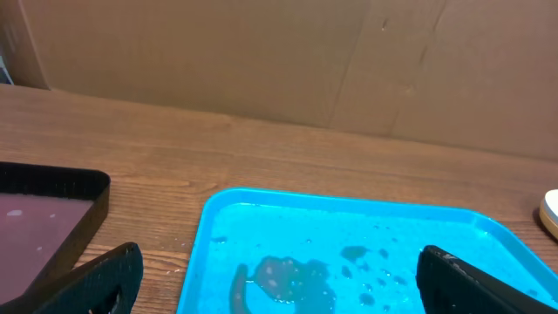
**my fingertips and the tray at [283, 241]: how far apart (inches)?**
9.2 in.

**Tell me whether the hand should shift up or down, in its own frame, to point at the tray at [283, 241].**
Down.

